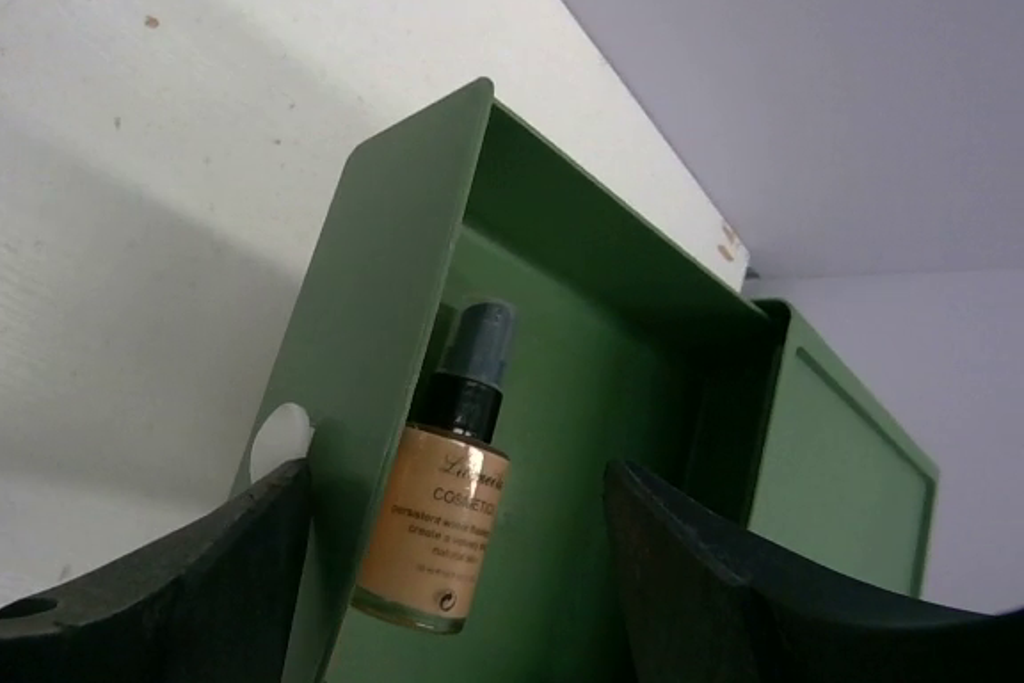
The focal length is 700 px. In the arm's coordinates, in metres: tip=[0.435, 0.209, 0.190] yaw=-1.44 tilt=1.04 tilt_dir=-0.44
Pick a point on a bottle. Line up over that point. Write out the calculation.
Bottle: pixel (432, 527)
Going straight down, the gripper lands at: (133, 411)
Error right in the picture ~ 0.020 m
Error up in the picture ~ -0.022 m
Picture right, in the arm's axes = (cos(yaw), sin(yaw)) = (cos(-1.44), sin(-1.44)) = (0.130, -0.991)
Picture up, in the arm's axes = (-sin(yaw), cos(yaw)) = (0.991, 0.130)
Move = error right * picture right + error up * picture up = 0.020 * (0.130, -0.991) + (-0.022) * (0.991, 0.130) = (-0.019, -0.023) m
Target = tip + move = (0.435, 0.209) + (-0.019, -0.023) = (0.416, 0.186) m
Distance to move = sqrt((-0.019)**2 + (-0.023)**2) = 0.030 m
Lined up to begin with (within 0.02 m)? 0.030 >= 0.02, so no
